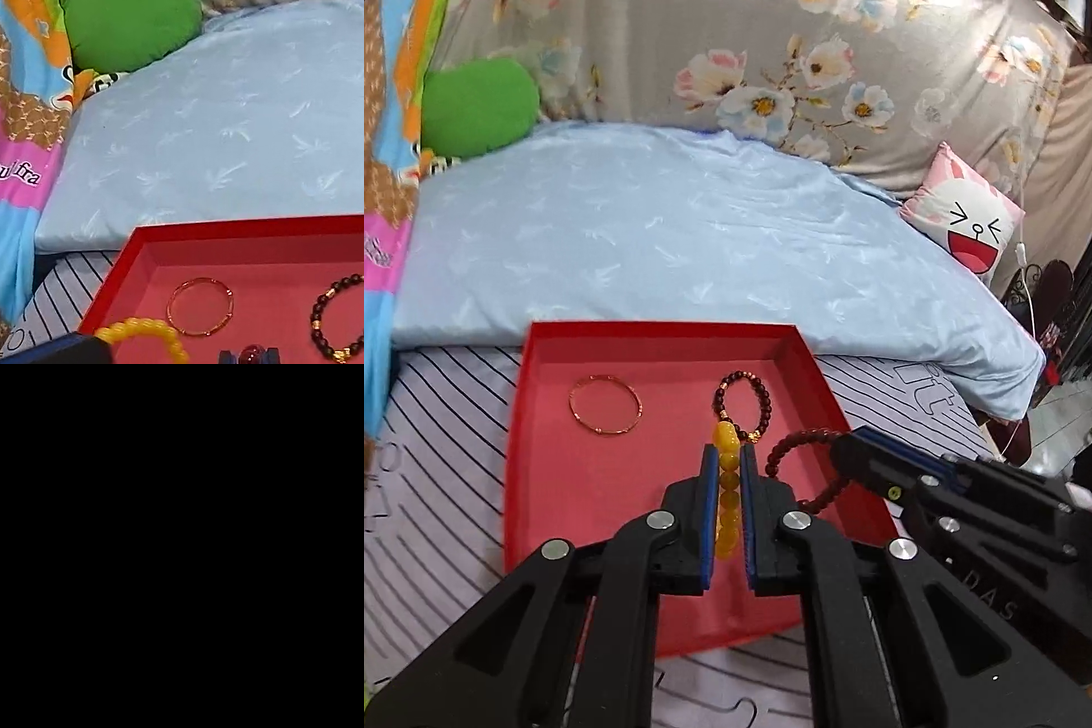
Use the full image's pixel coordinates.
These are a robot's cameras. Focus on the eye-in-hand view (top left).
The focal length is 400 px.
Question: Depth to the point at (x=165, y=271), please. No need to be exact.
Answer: 0.36 m

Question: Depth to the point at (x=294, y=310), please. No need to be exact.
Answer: 0.27 m

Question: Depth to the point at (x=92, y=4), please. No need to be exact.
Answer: 0.90 m

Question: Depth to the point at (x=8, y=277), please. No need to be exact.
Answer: 0.42 m

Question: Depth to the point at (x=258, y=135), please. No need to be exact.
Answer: 0.44 m

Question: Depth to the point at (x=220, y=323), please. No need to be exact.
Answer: 0.29 m

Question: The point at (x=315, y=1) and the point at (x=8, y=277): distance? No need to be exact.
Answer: 0.87 m

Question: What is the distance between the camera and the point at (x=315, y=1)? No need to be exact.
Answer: 0.87 m

